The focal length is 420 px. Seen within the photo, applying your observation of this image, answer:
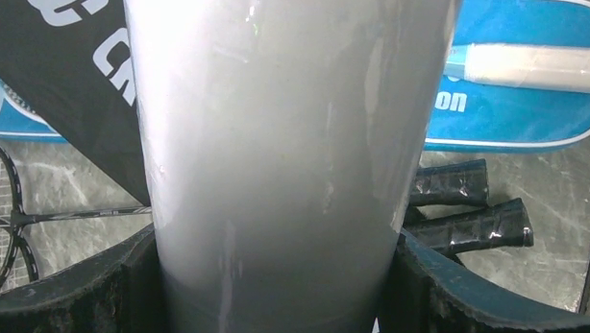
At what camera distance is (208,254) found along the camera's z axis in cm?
8.4

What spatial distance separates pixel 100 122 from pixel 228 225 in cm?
34.6

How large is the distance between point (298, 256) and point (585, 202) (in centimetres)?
26.0

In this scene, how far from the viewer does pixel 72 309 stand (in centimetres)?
6.9

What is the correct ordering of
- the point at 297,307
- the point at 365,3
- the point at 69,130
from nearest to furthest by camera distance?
the point at 365,3 → the point at 297,307 → the point at 69,130

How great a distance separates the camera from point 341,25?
6.1cm

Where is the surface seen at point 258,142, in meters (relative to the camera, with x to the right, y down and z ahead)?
(-0.006, -0.004, 0.069)

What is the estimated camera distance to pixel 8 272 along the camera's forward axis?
15.76 inches

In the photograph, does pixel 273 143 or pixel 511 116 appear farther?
pixel 511 116

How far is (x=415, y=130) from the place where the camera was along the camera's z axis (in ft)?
0.256

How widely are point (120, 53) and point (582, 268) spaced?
15.74 inches

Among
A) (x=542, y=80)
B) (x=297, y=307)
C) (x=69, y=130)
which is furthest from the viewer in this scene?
(x=69, y=130)

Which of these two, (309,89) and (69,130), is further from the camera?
(69,130)

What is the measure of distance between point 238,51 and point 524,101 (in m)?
0.259

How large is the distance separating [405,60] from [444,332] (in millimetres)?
48

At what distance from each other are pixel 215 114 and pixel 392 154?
3.3 cm

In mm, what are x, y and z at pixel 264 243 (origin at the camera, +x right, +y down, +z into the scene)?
(-6, 15, 79)

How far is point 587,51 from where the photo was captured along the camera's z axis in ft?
0.795

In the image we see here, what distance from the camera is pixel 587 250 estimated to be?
10.13 inches

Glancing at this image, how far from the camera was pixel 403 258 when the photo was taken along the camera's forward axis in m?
0.101

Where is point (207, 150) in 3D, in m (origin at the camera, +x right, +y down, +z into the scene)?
(-0.015, -0.003, 0.072)

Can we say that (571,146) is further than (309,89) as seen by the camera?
Yes

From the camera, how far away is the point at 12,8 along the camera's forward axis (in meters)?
0.425
